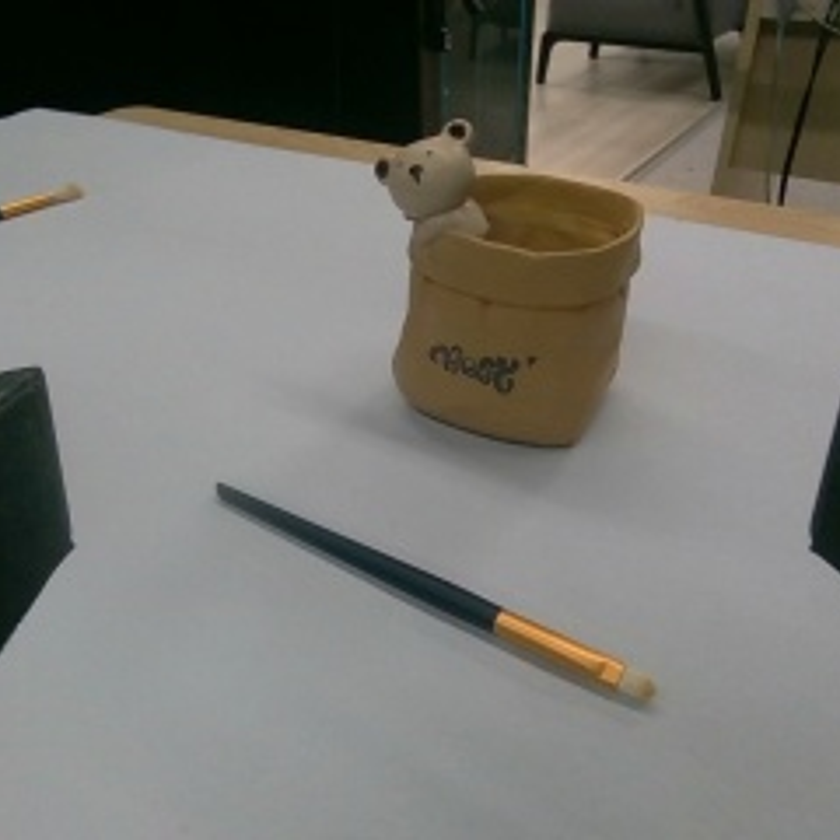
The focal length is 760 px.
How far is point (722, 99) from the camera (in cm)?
301.7
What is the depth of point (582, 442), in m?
0.278
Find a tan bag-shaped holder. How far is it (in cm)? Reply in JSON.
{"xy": [516, 323], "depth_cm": 24.7}
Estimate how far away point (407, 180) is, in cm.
23.9
